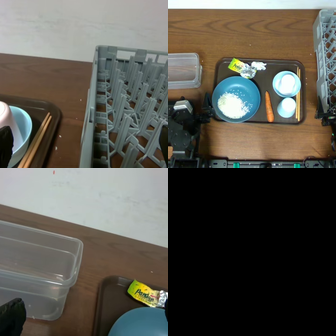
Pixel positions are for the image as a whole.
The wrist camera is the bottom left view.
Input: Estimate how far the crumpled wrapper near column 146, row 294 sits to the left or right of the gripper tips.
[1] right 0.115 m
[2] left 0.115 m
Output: [1]
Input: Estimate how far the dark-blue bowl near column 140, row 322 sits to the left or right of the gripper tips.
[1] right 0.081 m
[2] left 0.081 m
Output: [1]
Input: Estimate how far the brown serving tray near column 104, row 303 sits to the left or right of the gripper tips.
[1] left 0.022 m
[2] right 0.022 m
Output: [2]
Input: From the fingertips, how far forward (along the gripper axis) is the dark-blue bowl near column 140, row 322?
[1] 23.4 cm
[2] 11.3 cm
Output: [2]
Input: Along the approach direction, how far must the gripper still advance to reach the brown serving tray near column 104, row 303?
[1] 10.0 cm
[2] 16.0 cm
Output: [2]
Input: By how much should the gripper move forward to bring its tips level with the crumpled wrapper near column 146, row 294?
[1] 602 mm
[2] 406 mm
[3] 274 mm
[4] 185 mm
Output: [4]
